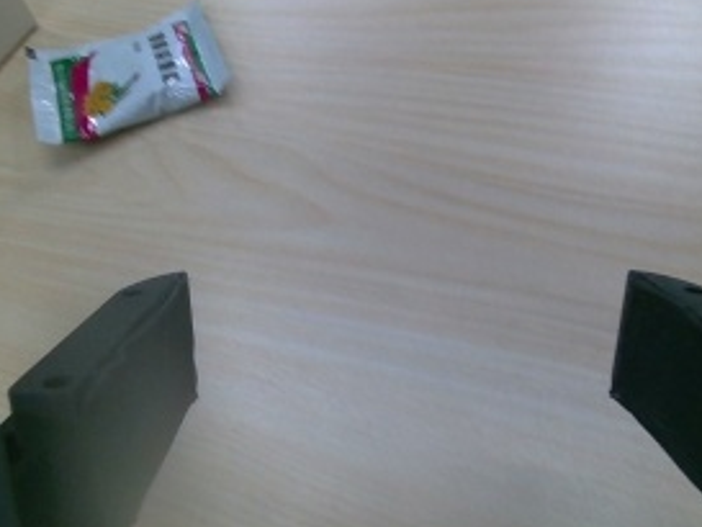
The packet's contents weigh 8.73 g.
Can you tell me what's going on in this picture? A small, shiny packet with green and pinkish-red bands lies near the top left of a pale wood-grain surface, with two dark gripper jaws reaching in from the sides.
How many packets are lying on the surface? There is one packet on the surface.
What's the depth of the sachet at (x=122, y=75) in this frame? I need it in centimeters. 23.9 cm
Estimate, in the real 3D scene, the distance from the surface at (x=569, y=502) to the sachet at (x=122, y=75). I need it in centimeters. 23.1 cm
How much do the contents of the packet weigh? 8.73 g
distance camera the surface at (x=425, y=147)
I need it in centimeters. 20.9 cm
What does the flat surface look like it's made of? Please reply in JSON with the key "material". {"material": "wood or wood-effect laminate"}
